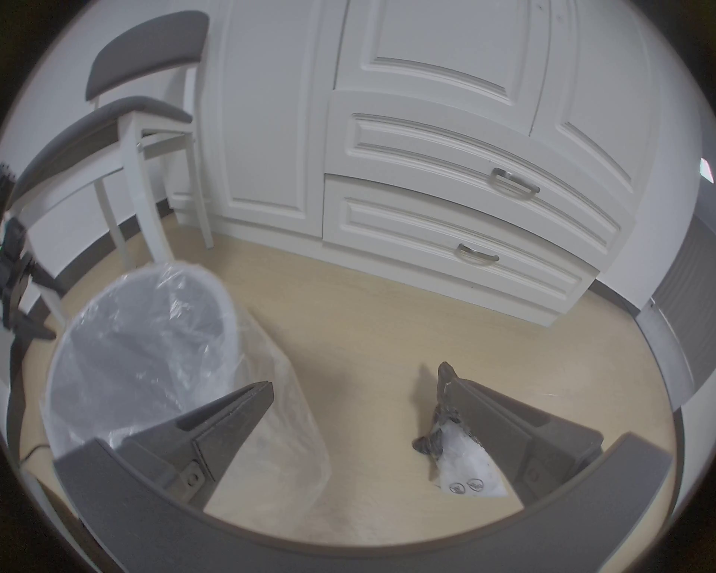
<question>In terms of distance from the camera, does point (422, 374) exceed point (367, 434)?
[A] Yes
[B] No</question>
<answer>[A]</answer>
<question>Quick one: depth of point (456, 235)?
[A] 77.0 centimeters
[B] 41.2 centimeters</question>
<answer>[B]</answer>
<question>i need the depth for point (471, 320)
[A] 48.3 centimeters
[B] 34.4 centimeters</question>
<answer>[A]</answer>
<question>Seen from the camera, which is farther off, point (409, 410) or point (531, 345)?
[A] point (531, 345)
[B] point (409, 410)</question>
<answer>[A]</answer>
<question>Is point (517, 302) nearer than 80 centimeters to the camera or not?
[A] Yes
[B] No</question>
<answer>[A]</answer>
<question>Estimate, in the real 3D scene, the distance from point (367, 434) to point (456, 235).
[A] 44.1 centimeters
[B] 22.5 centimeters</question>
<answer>[A]</answer>
